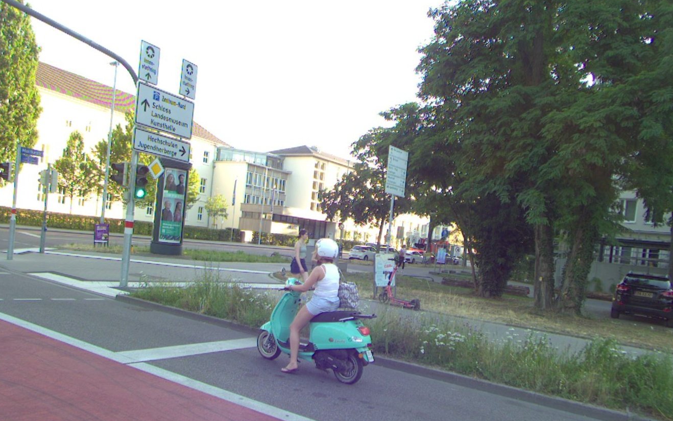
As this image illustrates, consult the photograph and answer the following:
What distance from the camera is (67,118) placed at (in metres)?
55.2

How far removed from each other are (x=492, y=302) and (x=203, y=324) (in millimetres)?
11599

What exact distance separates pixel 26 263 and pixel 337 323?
13.5 metres

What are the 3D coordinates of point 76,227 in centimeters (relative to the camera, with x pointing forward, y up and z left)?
(4039, -130, 2145)

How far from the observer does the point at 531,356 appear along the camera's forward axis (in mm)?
7228

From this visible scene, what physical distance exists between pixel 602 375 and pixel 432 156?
503 inches

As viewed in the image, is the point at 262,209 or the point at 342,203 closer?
the point at 342,203

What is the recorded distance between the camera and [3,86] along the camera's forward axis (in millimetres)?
36570

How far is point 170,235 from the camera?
23.7 metres

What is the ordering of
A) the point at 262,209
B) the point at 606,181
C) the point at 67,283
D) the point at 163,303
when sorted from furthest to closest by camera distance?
the point at 262,209, the point at 606,181, the point at 67,283, the point at 163,303

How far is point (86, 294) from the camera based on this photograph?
11.0 metres

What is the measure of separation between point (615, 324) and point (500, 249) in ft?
18.5

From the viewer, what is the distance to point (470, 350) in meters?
7.58

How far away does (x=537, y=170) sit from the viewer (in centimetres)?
1546

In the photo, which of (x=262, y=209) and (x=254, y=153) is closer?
(x=262, y=209)

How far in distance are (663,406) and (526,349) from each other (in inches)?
77.8

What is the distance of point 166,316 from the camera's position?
9355mm

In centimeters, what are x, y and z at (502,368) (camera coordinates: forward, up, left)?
(703, -212, -231)

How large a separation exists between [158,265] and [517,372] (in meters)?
15.2

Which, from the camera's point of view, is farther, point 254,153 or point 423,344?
point 254,153

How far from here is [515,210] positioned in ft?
63.5

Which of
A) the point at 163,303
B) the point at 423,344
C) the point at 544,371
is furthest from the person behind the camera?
the point at 163,303

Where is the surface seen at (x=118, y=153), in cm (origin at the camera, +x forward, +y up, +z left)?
(4758, 526, 2086)
